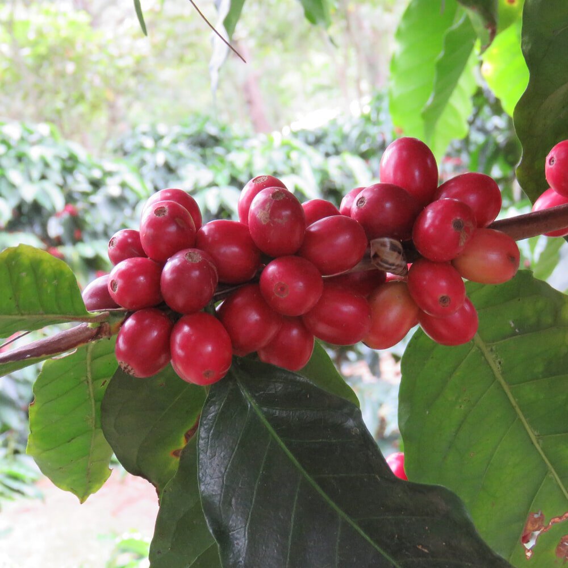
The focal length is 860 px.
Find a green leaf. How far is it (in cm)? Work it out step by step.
Location: (72, 419)
Edge pixels: (66, 489), (79, 347)
Size in pixels = √((79 − 66)² + (489 − 347)²) = 143 px
Actual size ≈ 3.6 cm
Depth = focal length × actual size / size in pixels = 860 × 3.6 / 143 = 21.7 cm
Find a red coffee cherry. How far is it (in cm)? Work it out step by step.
Location: (200, 349)
Edge pixels: (193, 313), (208, 384)
Size in pixels = √((208 − 193)² + (384 − 313)²) = 73 px
Actual size ≈ 1.5 cm
Depth = focal length × actual size / size in pixels = 860 × 1.5 / 73 = 17.7 cm
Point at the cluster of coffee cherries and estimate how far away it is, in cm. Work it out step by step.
Location: (304, 270)
Edge pixels: (90, 308), (512, 239)
Size in pixels = √((512 − 90)² + (308 − 239)²) = 428 px
Actual size ≈ 9.4 cm
Depth = focal length × actual size / size in pixels = 860 × 9.4 / 428 = 18.9 cm
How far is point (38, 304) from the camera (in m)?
0.18
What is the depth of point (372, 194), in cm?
19.4
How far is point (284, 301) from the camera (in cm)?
18.1
